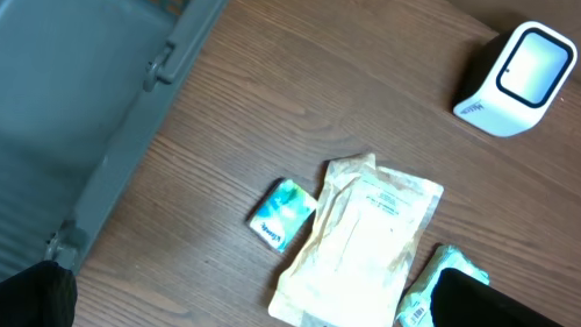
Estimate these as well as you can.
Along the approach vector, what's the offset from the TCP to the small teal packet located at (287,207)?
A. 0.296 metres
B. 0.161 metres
A
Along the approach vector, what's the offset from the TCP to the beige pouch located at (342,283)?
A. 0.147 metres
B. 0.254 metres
B
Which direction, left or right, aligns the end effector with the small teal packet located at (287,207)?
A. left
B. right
B
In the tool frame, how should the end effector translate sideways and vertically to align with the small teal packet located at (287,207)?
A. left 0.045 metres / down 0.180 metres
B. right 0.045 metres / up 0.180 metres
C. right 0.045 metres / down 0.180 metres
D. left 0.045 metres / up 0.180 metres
C
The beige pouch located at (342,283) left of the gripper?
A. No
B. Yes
A
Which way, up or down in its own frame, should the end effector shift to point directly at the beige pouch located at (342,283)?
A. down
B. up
A
